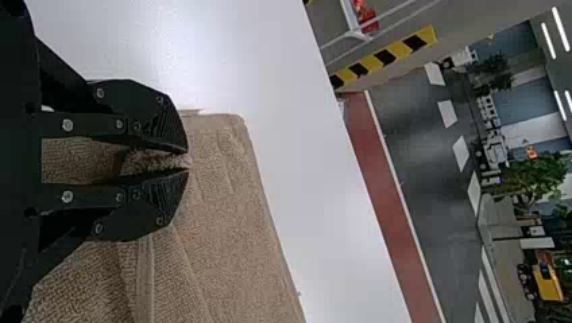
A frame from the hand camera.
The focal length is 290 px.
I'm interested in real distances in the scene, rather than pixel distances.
(1) Compute the norm of the vector from the point at (x=383, y=49) to the point at (x=428, y=284).
Solution: 2.33m
(2) I'm trying to figure out if the point at (x=256, y=250) or the point at (x=429, y=304) is closer to the camera. Which?
Solution: the point at (x=256, y=250)
(3) How far is the point at (x=297, y=217) from where the picture was taken?
Solution: 0.31m
(4) Which of these two is further from the camera: the point at (x=335, y=88), the point at (x=305, y=259)?
Solution: the point at (x=335, y=88)
(5) What's the camera's distance to the point at (x=383, y=49)?
Solution: 1.84m
(6) 2m — is the point at (x=428, y=284) closer than that to the camera?
Solution: no
(7) Could you tell me how far apart the point at (x=297, y=217) and the point at (x=429, y=304) really are?
Solution: 3.08m
